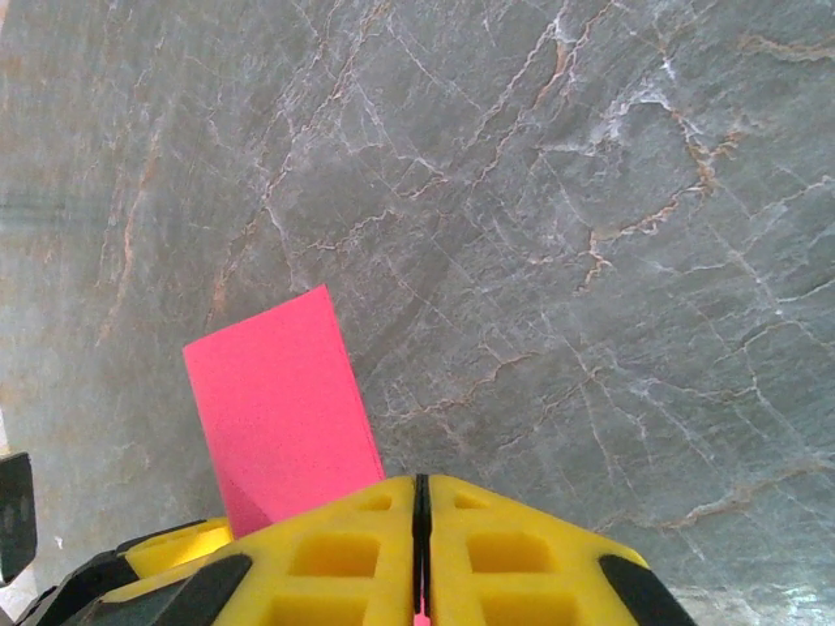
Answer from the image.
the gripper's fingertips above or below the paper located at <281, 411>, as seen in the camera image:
Below.
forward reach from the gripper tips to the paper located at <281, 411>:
11.4 cm.
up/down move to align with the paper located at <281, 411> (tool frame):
Down: 6.7 cm.
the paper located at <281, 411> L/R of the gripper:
Left.
